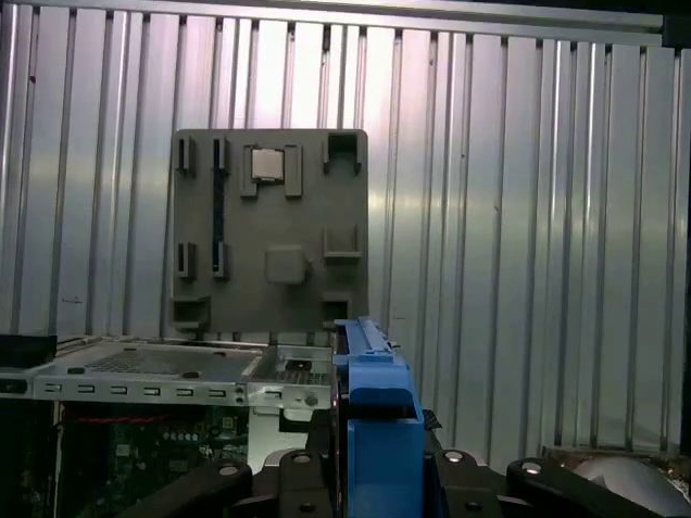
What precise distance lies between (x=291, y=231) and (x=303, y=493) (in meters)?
0.38

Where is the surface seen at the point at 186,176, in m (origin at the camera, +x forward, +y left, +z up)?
(0.460, 0.170, 0.088)

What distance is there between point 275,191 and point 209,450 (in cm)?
27.9

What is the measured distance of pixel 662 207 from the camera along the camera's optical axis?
19.18 inches

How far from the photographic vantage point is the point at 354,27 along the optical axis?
48.2 centimetres

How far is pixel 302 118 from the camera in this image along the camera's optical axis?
1.563ft

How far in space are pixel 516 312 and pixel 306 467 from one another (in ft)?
1.39

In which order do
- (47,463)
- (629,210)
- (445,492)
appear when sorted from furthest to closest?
(629,210)
(47,463)
(445,492)

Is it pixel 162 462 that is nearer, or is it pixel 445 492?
pixel 445 492

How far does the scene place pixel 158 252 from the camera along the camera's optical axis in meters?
0.46

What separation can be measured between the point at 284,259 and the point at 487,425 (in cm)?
28.7

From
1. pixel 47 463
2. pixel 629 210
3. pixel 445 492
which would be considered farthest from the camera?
pixel 629 210

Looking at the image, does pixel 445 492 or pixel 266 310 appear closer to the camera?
pixel 445 492

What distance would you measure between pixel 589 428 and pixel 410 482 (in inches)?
18.10

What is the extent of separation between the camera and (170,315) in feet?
1.48

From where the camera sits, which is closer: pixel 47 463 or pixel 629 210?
pixel 47 463

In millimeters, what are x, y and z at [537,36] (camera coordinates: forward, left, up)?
(487, -217, 252)

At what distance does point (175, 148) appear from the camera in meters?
0.44

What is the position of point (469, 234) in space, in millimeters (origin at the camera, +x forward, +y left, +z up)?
(479, -138, 28)

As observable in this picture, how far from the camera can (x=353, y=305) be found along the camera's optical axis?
1.520ft

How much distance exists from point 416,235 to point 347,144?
0.12 m

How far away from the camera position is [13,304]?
18.00 inches

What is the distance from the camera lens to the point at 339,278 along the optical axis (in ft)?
1.51
